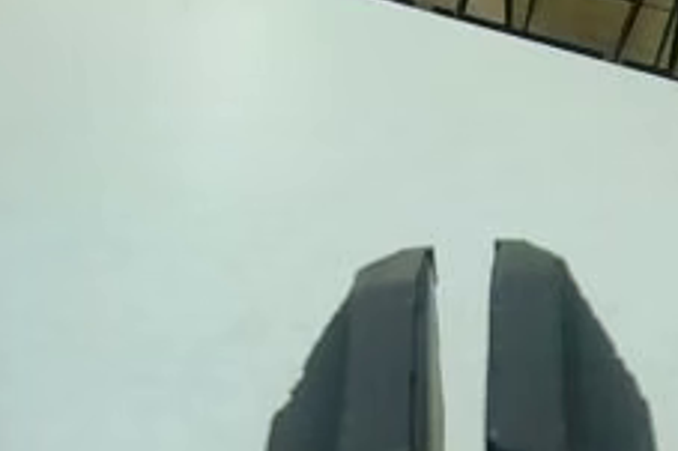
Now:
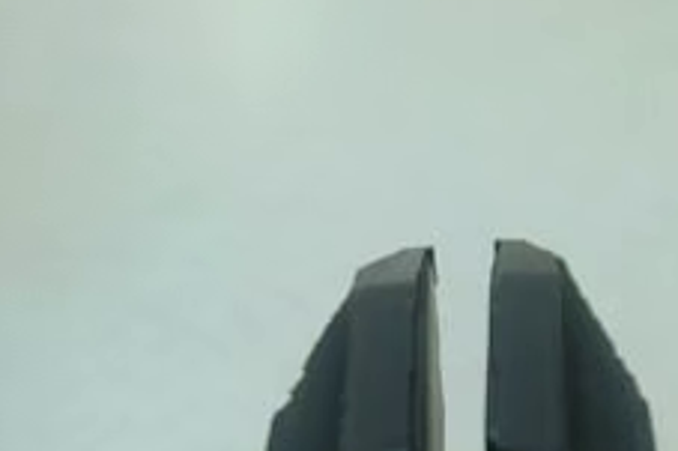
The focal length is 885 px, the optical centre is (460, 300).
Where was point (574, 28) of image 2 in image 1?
[583, 162]
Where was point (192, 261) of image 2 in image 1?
[267, 396]
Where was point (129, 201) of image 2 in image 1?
[203, 335]
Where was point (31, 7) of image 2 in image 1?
[87, 131]
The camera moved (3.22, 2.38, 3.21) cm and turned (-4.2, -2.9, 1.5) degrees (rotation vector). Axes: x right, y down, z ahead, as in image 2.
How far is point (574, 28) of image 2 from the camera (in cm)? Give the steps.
Same point in image 1: (583, 162)
Lens distortion: small
Without the rotation = (583, 162) rotated by (4.2, 2.9, -1.5) degrees = (627, 89)
Disparity in y = 89 - 28 = 61 px
Pixels from centre = 89 - 300 = -211 px
Depth = (focal length × move down - pixels from centre × move ahead) / disparity = (885 × 2.38 - (-211) × 3.21) / 61 = (2106.3 - (-677.31)) / 61 = 2783.61 / 61 = 45.6 cm
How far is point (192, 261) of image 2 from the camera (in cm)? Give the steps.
Same point in image 1: (267, 396)
Lens distortion: small
Without the rotation = (267, 396) rotated by (4.2, 2.9, -1.5) degrees = (316, 335)
Disparity in x = 316 - 192 = 124 px
Pixels from centre = 316 - 460 = -144 px
Depth = (focal length × move right - pixels from centre × move ahead) / disparity = (885 × 3.22 - (-144) × 3.21) / 124 = (2849.7 - (-462.24)) / 124 = 3311.94 / 124 = 26.7 cm
